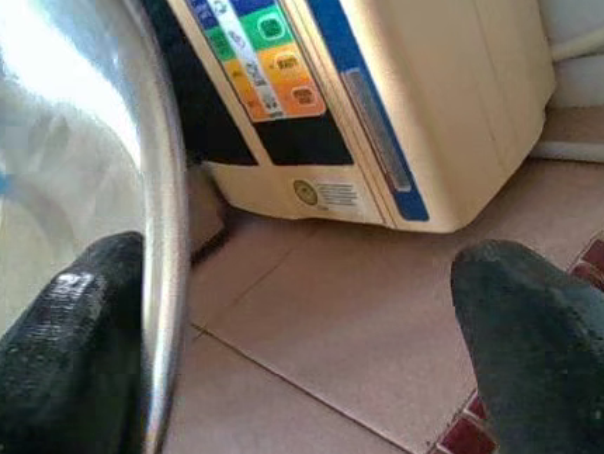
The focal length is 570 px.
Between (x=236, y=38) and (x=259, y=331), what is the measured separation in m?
0.165

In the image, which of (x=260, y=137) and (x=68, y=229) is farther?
(x=260, y=137)

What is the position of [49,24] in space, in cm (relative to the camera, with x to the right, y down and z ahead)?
(-5.8, -4.6, 12.7)

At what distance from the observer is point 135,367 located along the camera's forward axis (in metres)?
0.075

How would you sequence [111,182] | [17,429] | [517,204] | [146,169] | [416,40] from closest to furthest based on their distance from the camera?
[17,429], [146,169], [111,182], [416,40], [517,204]

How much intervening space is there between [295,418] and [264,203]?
0.168m

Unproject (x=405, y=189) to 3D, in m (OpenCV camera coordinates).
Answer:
(0.052, -0.019, 0.290)

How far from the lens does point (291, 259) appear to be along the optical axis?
0.381 m

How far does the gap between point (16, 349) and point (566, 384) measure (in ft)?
0.209

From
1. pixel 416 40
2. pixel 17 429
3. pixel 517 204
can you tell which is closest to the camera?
pixel 17 429

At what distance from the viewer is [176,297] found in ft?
0.249

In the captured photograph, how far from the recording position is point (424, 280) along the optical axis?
0.305 m

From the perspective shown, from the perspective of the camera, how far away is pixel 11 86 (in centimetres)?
14.5

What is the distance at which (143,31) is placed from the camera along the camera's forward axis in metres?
0.094

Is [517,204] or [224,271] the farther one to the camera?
[224,271]

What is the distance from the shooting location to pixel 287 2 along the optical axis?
0.851 feet

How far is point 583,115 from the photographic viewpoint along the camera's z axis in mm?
363

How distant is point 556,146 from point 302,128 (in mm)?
149

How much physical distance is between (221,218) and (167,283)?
0.363 m

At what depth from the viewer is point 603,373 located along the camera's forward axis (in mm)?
64

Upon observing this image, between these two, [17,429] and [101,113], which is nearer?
[17,429]

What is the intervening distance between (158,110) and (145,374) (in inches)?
1.47

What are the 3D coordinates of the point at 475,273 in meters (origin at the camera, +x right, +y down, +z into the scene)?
(0.028, 0.008, 0.094)
